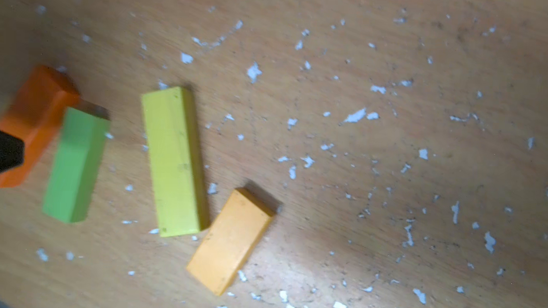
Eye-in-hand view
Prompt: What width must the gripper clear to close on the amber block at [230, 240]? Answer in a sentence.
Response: The amber block at [230, 240] has a width of 3.0 centimeters.

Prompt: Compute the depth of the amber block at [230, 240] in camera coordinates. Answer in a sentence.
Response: From the lens, the amber block at [230, 240] is about 16.2 centimeters away.

